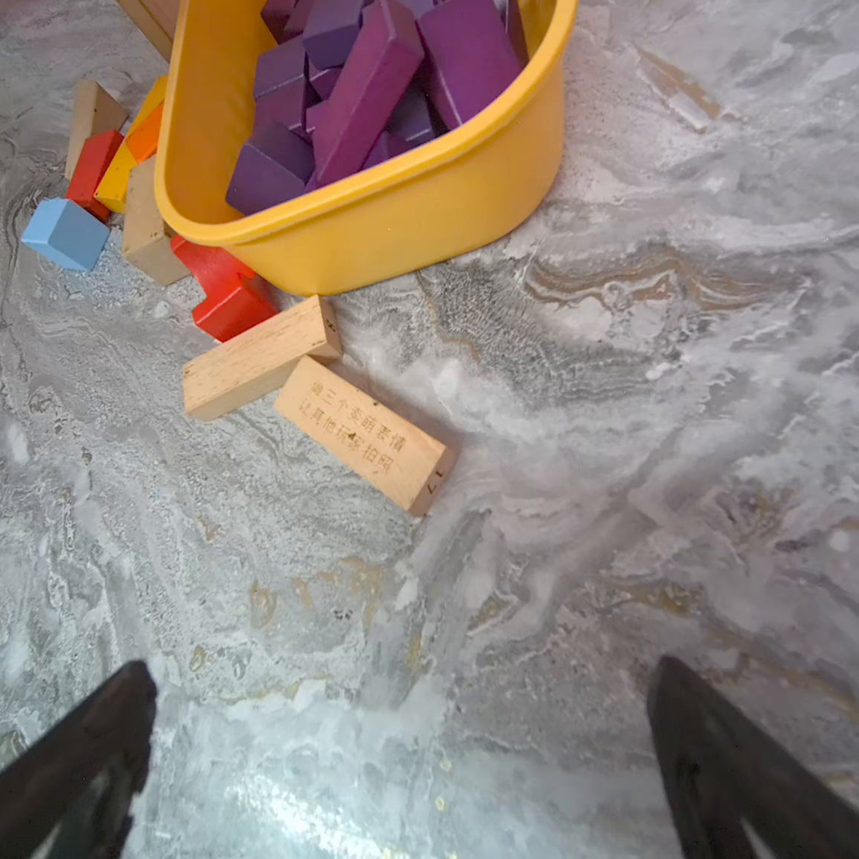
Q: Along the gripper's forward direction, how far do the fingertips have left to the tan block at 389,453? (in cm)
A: 9.0 cm
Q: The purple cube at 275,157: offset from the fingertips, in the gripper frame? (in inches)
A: Left 2.1 in / up 3.1 in / forward 6.8 in
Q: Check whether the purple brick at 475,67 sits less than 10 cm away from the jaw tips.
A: No
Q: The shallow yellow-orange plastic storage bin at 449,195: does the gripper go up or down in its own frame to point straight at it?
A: Up
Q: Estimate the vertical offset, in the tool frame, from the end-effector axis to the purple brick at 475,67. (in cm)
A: Up 10.8 cm
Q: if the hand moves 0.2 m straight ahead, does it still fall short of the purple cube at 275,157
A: No
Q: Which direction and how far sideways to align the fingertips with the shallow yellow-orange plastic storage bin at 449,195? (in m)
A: Right 0.017 m
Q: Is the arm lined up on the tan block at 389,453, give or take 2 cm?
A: Yes
